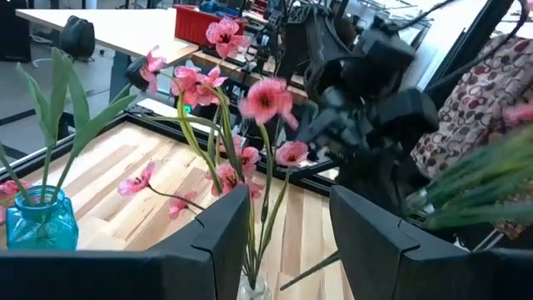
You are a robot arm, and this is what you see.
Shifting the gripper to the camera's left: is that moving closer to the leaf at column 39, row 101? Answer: yes
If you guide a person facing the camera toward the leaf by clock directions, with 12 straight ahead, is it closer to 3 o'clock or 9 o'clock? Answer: 3 o'clock
